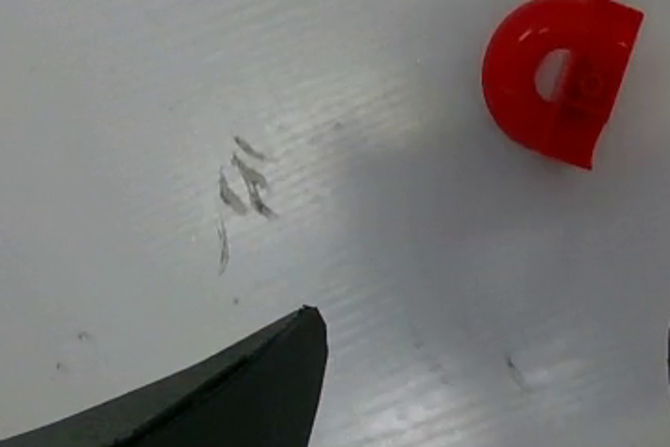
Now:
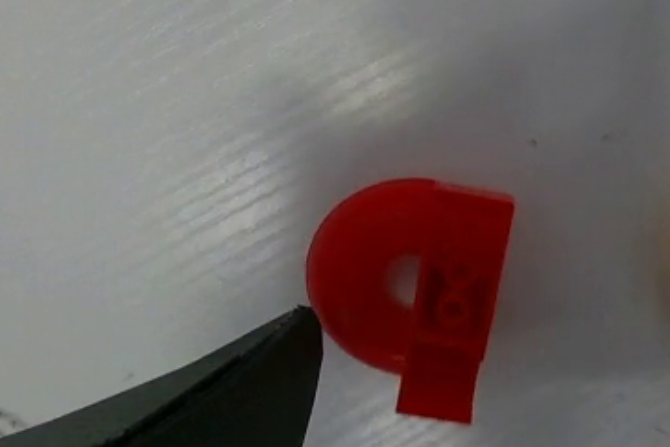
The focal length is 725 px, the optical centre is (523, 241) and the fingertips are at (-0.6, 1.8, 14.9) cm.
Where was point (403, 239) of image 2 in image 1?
[558, 37]
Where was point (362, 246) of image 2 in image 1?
[531, 37]
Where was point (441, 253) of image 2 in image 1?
[589, 43]
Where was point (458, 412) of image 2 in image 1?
[582, 159]
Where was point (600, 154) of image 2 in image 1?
out of view
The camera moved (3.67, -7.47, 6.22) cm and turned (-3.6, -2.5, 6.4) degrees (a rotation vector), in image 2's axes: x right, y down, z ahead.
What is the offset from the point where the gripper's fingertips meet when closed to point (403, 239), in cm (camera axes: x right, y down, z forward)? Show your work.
In image 1: (558, 37)
Lens distortion: small
Without the rotation = (558, 37) rotated by (3.6, 2.5, -6.4) degrees = (565, -18)
Shift in y = -18 - 239 = -257 px
Pixels from centre = -18 - 241 = -259 px
Depth = (focal length * move down - pixels from centre * move ahead) / shift = (725 * (-7.47) - (-259) * 6.22) / (-257) = (-5415.75 - (-1610.98)) / (-257) = -3804.77 / (-257) = 14.8 cm
Right of the camera = (x - centre x) * depth / focal length = (403 - 523) * 14.8 / 725 = -2.4 cm
Down from the camera = (y - centre y) * depth / focal length = (239 - 241) * 14.8 / 725 = 0.0 cm
Offset = (right, down, depth) - fingertips = (-2.4, 0.0, 14.8) - (-0.6, 1.8, 14.9) = (-1.8, -1.8, -0.1) cm
Between the fingers? maybe
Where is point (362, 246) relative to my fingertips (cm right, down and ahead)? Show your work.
In image 1: (531, 37)
Lens distortion: small
Without the rotation = (531, 37) rotated by (3.6, 2.5, -6.4) degrees = (537, -15)
Shift in y = -15 - 246 = -261 px
Pixels from centre = -15 - 241 = -256 px
Depth = (focal length * move down - pixels from centre * move ahead) / shift = (725 * (-7.47) - (-256) * 6.22) / (-261) = (-5415.75 - (-1592.32)) / (-261) = -3823.43 / (-261) = 14.6 cm
Right of the camera = (x - centre x) * depth / focal length = (362 - 523) * 14.6 / 725 = -3.2 cm
Down from the camera = (y - centre y) * depth / focal length = (246 - 241) * 14.6 / 725 = 0.1 cm
Offset = (right, down, depth) - fingertips = (-3.2, 0.1, 14.6) - (-0.6, 1.8, 14.9) = (-2.6, -1.7, -0.3) cm
Between the fingers? maybe
